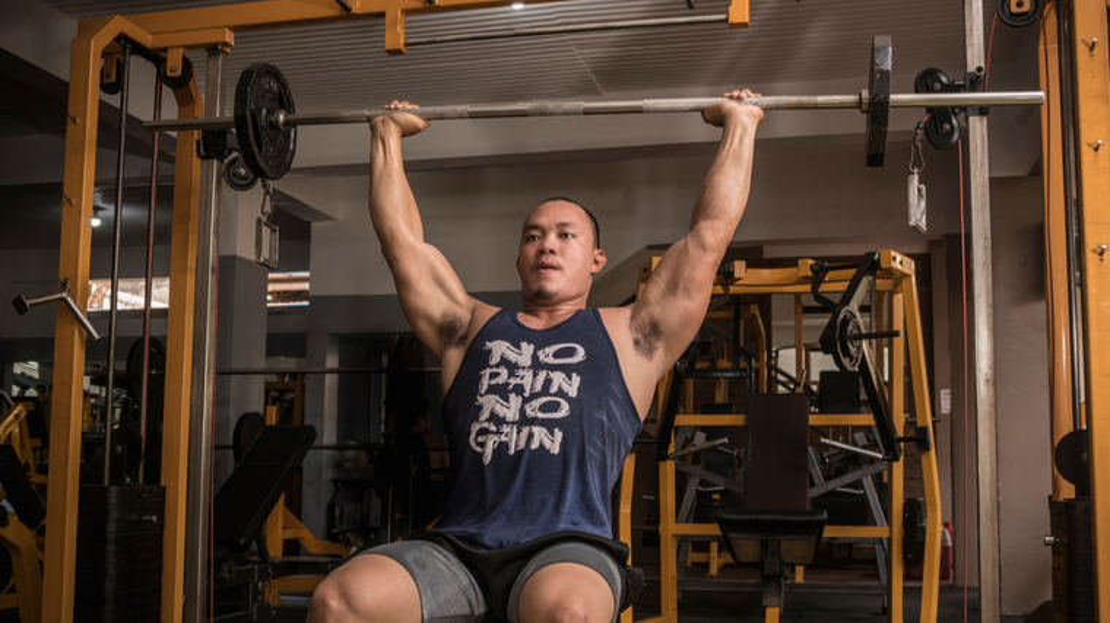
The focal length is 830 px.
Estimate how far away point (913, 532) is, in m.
3.195
